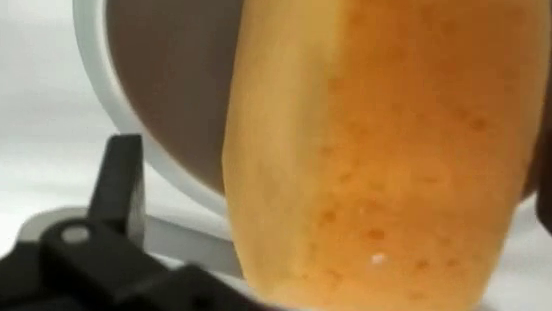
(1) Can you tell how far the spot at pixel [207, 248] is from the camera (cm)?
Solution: About 28 cm.
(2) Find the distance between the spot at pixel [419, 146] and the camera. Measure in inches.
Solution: About 6 in.
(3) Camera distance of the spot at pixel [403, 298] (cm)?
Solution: About 16 cm.
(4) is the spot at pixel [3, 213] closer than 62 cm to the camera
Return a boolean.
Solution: True
